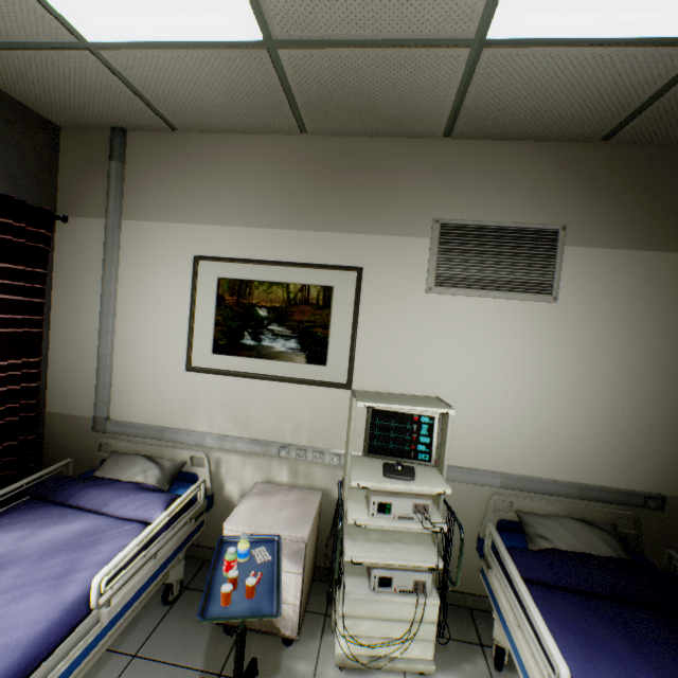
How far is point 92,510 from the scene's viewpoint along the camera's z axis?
2104mm

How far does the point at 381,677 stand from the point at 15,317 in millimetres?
3260

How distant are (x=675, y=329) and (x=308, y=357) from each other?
246 centimetres

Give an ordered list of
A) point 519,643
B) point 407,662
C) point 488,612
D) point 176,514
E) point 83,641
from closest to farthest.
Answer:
point 83,641, point 519,643, point 407,662, point 176,514, point 488,612

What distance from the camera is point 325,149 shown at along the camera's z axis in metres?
2.47

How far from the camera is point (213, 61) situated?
184cm

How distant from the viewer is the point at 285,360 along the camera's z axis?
254cm

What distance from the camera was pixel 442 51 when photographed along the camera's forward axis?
5.35ft

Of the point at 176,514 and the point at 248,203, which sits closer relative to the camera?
the point at 176,514

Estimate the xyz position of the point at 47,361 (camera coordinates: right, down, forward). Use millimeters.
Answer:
(-2398, 187, 2785)

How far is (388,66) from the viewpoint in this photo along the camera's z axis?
175 centimetres

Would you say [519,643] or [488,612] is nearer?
[519,643]

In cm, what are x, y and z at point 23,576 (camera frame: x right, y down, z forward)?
(-146, 110, 157)

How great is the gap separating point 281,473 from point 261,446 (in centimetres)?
26

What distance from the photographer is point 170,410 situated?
268 centimetres

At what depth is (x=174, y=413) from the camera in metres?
2.68

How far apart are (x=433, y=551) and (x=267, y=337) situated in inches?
69.3

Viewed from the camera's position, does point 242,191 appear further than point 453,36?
Yes

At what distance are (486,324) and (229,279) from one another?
191cm

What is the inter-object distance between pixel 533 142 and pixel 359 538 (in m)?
2.81

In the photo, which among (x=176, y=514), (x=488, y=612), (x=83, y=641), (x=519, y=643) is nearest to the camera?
(x=83, y=641)

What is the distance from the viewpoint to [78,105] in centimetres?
236

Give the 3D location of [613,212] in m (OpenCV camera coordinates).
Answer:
(1.82, -0.84, 2.25)
